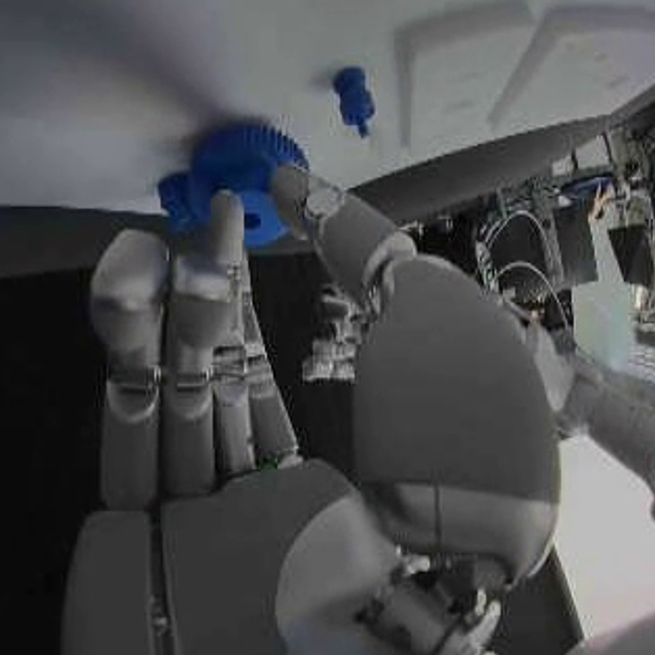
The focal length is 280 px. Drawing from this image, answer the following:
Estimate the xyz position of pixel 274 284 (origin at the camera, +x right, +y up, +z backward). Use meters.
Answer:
(-0.247, 0.159, -1.285)

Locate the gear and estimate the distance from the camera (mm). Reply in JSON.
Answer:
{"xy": [238, 172], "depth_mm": 106}

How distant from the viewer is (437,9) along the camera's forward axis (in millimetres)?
63

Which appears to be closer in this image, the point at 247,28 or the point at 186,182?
the point at 247,28

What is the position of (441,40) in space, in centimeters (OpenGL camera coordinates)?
(4.4, 8.4, -7.8)

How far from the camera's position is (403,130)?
0.159 metres

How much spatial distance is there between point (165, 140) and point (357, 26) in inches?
3.22

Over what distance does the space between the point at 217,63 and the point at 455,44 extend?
8.8cm

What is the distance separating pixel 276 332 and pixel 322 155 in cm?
112.4

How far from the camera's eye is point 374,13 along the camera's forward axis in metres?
0.063

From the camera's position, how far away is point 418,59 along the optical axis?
0.291ft

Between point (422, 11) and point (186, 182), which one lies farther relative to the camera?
point (186, 182)

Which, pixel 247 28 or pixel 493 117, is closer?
pixel 247 28

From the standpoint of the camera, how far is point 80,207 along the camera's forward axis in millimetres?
102

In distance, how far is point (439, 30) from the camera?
2.87 inches

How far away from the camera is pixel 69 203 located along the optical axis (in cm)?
9.4

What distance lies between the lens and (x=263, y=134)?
105 mm

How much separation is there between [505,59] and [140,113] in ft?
0.508
